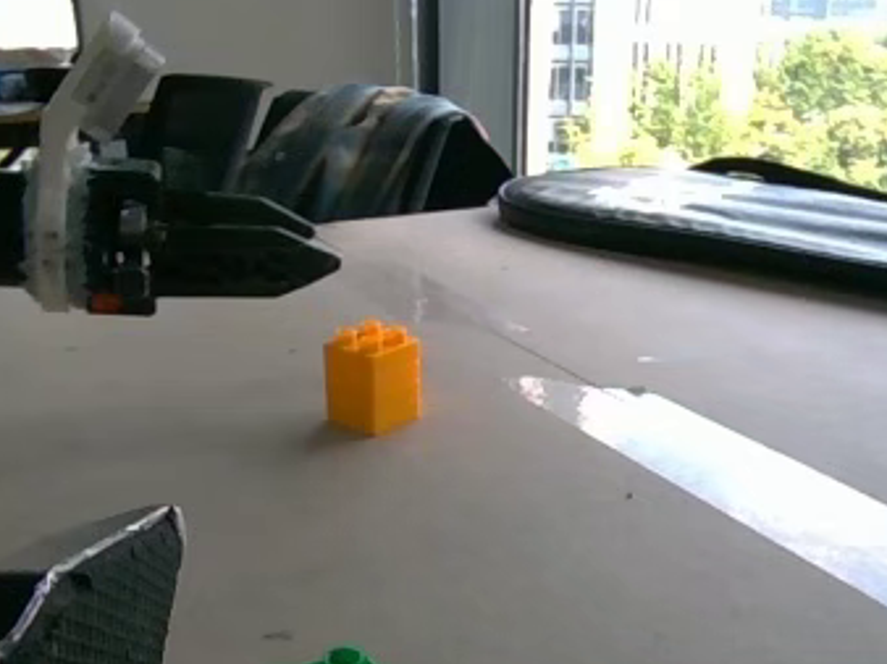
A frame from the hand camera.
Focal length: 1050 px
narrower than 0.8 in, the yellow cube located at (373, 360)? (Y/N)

N

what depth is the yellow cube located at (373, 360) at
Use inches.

16.9

